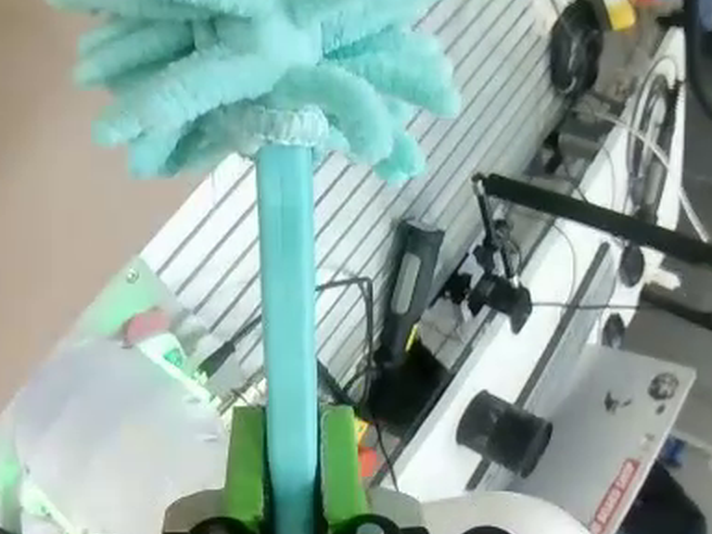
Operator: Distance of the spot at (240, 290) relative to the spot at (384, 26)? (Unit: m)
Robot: Around 0.504 m.
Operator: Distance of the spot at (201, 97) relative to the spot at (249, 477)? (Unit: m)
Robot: Around 0.069 m.
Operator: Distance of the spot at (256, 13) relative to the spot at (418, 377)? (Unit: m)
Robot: Around 0.738 m.
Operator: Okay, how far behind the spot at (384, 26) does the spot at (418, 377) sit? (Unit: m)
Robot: 0.696 m farther.
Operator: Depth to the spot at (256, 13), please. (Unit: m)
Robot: About 0.099 m from the camera.
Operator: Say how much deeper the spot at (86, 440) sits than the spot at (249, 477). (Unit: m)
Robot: by 0.301 m
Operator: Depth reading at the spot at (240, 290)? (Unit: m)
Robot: Looks like 0.602 m.
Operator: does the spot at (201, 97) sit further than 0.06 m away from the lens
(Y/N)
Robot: Y.
